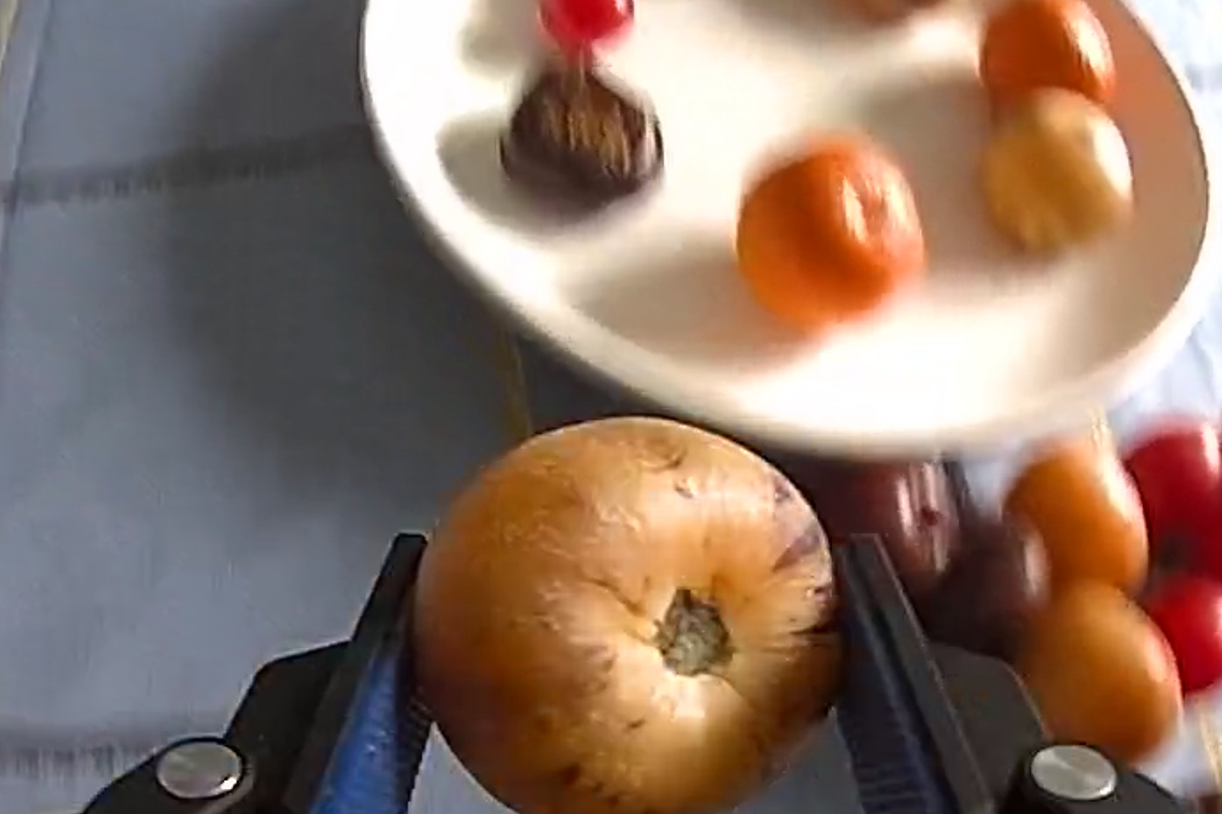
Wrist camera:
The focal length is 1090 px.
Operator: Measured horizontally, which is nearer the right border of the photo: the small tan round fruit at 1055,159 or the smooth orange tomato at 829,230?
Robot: The small tan round fruit.
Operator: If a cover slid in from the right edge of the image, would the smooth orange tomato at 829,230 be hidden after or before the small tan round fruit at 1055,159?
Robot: After.
